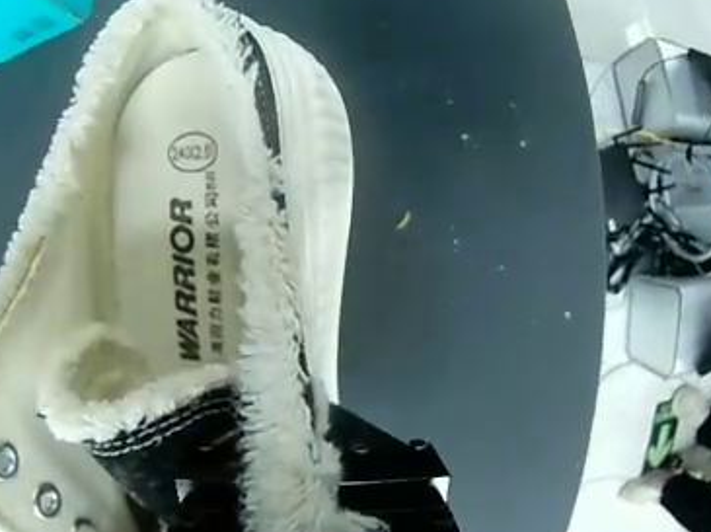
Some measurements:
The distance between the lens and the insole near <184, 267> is 0.101 meters.
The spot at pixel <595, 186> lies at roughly 0.269 meters from the camera.
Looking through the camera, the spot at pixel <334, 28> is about 0.265 meters away.
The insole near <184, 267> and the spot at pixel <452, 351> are 0.220 meters apart.
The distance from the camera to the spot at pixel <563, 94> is 0.264 meters.
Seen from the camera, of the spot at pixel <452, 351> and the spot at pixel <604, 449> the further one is the spot at pixel <604, 449>.
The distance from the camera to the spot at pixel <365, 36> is 0.265 meters.
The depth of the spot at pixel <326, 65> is 0.267 meters.
